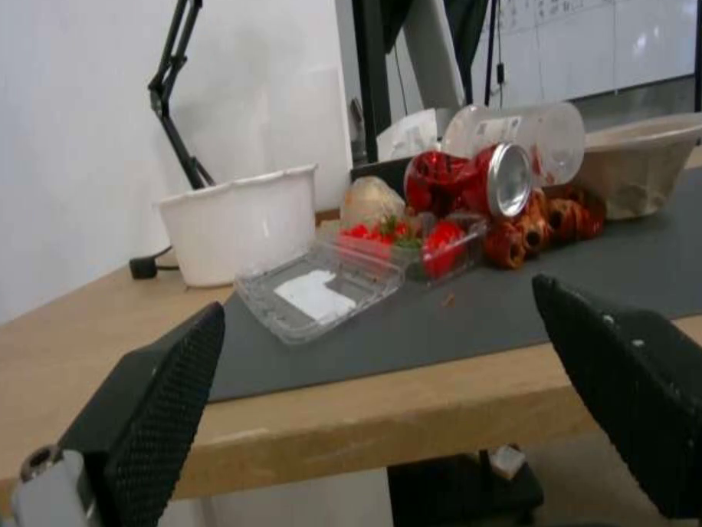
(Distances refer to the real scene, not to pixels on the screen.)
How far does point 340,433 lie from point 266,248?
0.32m

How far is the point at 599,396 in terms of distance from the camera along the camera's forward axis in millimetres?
92

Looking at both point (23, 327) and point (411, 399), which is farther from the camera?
point (23, 327)

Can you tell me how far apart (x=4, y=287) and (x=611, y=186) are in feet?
3.89

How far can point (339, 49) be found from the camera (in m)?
0.79

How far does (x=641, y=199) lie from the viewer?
38.2 cm

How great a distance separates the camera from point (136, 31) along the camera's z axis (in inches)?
30.77

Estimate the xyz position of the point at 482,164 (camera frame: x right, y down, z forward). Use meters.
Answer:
(0.117, -0.065, 0.335)

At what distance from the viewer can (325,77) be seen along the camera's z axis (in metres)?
0.74

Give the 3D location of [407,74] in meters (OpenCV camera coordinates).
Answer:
(0.409, -1.011, 2.708)

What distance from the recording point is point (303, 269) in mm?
434

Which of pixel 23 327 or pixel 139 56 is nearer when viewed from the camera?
pixel 23 327

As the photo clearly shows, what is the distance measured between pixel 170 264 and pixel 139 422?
63.3 centimetres

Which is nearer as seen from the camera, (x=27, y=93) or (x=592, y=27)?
(x=27, y=93)

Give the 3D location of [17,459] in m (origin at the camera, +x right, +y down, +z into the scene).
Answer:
(-0.196, 0.086, 0.215)

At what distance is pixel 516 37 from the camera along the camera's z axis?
97.82 inches

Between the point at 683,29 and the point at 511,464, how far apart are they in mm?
2679

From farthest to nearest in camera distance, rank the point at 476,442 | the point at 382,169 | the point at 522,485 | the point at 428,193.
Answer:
the point at 522,485 > the point at 382,169 > the point at 428,193 > the point at 476,442

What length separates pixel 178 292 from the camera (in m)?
0.49

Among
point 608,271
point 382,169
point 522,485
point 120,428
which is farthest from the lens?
point 522,485

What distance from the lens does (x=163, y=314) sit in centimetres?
41.7

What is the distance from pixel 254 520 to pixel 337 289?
0.84 m

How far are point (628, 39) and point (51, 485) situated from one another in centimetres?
326.0
